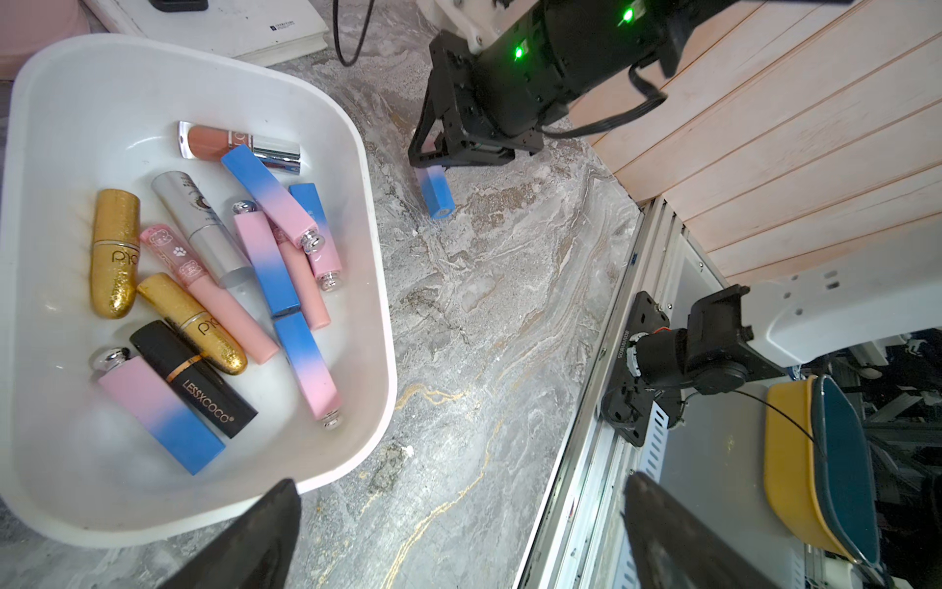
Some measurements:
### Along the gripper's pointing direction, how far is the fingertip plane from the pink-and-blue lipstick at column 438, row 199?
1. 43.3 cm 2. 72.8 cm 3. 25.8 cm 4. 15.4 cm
3

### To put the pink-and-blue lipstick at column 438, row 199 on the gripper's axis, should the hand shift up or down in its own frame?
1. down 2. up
2

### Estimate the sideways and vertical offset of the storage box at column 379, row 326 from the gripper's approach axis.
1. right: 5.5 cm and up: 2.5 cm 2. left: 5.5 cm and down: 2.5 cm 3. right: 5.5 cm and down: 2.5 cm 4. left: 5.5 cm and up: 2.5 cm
2

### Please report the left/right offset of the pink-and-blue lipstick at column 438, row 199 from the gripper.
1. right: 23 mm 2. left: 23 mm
2

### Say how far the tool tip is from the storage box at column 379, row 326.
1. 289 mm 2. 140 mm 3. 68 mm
2

